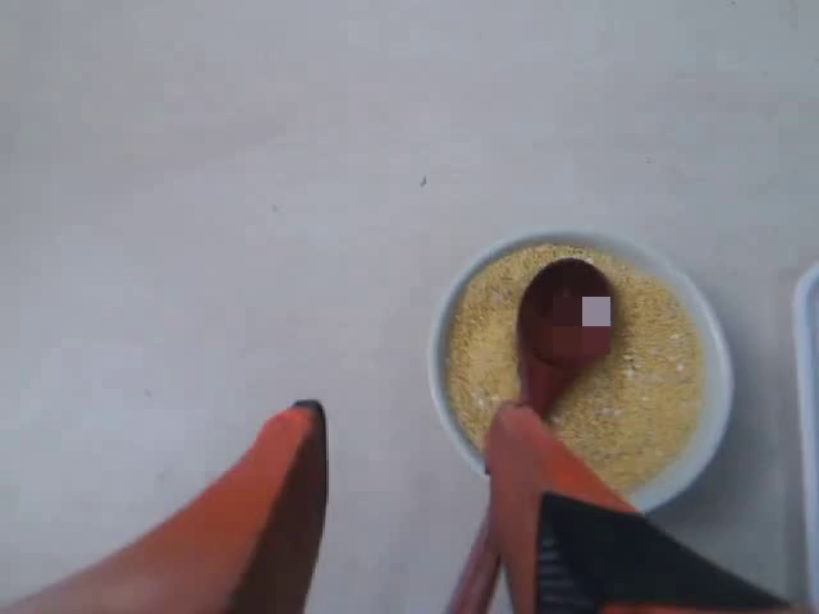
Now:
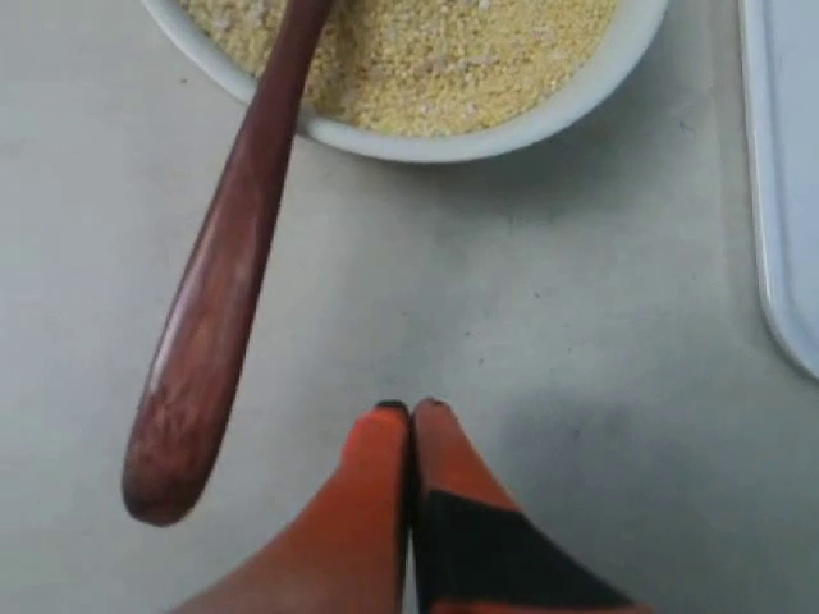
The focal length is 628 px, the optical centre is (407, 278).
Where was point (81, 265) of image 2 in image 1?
[387, 539]
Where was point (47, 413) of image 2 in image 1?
out of view
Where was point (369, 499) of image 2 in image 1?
on the gripper
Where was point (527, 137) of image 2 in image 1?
[640, 509]
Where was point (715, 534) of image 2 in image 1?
out of view
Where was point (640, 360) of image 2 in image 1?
out of view
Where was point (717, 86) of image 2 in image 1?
[784, 436]
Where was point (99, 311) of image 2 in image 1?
[395, 568]
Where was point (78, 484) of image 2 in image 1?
out of view
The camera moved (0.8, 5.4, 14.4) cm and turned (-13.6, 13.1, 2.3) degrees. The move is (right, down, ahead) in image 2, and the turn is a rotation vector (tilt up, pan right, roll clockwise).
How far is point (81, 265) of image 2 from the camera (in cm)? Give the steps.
In image 1: (387, 539)
Lens distortion: small
Corrected for the turn = (387, 539) rotated by (13.6, -13.1, -2.3) degrees = (253, 385)
Parallax in x = 253 - 81 = 172 px
Pixels from centre = 253 - 407 = -154 px
Depth = (focal length * move right - pixels from centre * move ahead) / parallax = (628 * 0.8 - (-154) * 14.4) / 172 = (502.4 - (-2217.6)) / 172 = 2720 / 172 = 15.8 cm
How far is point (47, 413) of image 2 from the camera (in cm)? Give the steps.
In image 1: out of view, so can't triangulate
Estimated depth ~ 15.4 cm
